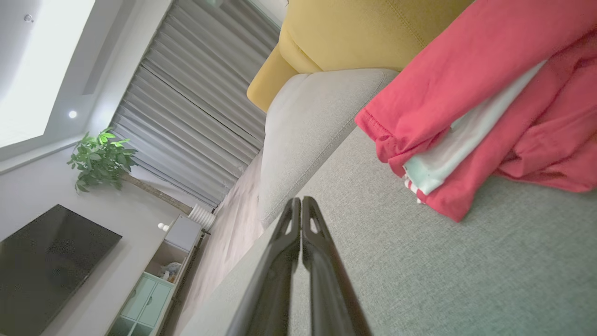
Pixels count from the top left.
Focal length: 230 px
depth at the plant at pixel column 100, row 158 ... 2.83 m
depth at the dark screen at pixel column 42, row 261 ... 1.83 m
depth at point column 165, row 121 ... 3.47 m
